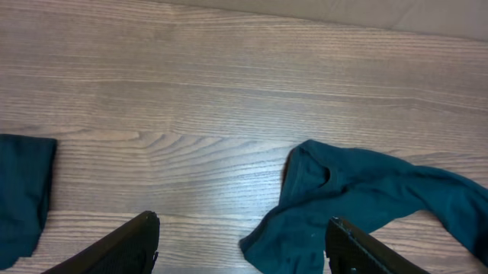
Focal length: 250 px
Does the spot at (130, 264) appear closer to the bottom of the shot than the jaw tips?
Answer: Yep
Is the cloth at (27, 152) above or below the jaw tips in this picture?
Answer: Above
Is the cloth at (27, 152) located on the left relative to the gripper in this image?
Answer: Yep
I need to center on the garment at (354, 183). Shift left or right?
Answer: Right
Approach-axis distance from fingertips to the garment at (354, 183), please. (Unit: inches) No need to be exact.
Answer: 10in
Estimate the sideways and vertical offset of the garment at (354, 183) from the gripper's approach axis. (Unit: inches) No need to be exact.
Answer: 7in right, 7in down
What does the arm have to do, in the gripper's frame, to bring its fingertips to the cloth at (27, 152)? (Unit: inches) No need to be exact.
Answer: 11in left, 4in down, 8in forward
